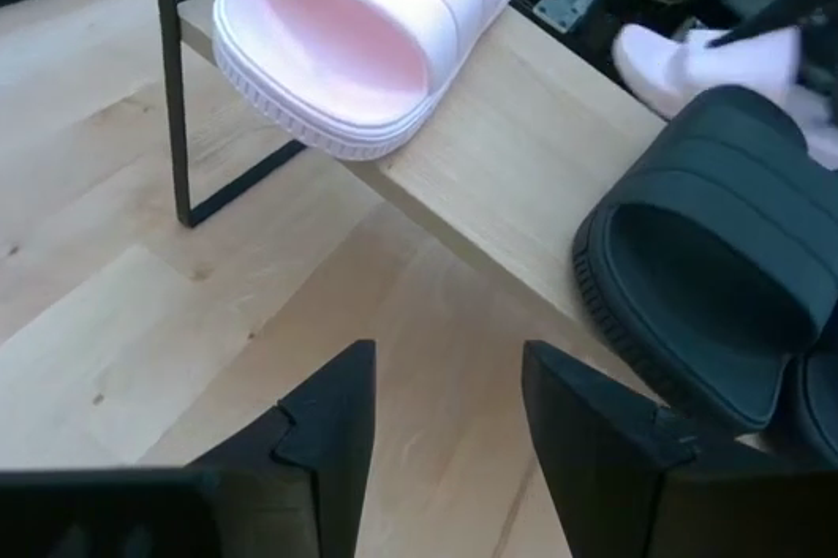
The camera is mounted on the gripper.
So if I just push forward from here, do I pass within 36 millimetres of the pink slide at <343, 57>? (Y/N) N
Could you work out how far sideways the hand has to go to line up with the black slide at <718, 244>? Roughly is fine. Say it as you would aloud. Right: one hundred ten millimetres
